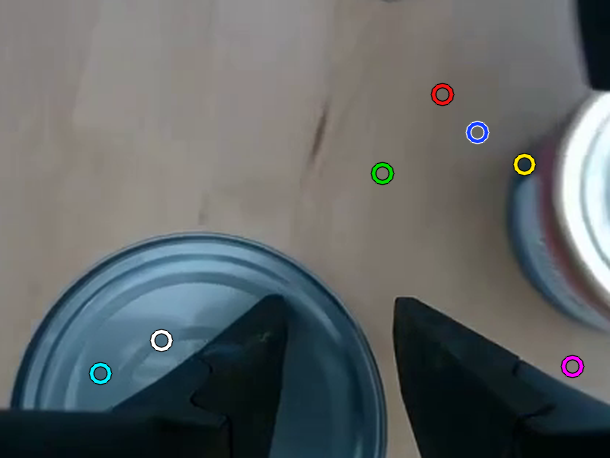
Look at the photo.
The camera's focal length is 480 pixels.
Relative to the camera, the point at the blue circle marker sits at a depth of 17.5 cm.
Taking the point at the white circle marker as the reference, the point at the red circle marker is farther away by 5.9 cm.
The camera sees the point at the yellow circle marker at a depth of 16.5 cm.
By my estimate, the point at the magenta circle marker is 16.4 cm from the camera.
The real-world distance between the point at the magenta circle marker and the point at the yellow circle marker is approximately 7.0 cm.
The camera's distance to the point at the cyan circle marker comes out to 11.5 cm.
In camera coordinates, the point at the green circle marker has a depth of 17.3 cm.
